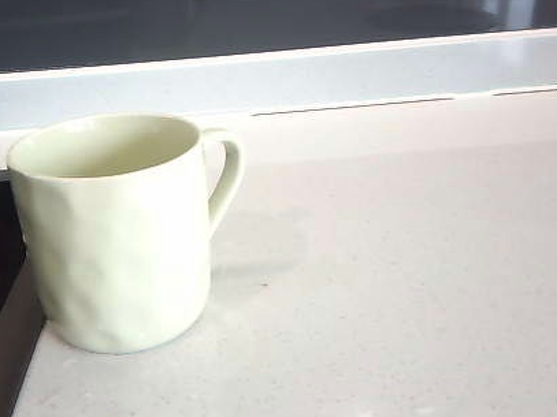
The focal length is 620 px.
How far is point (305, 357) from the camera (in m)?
0.28
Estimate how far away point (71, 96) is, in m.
0.59
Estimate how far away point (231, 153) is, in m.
0.34
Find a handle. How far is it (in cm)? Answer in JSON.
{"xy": [233, 167], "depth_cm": 33.9}
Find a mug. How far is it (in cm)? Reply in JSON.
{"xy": [118, 212], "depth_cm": 25.2}
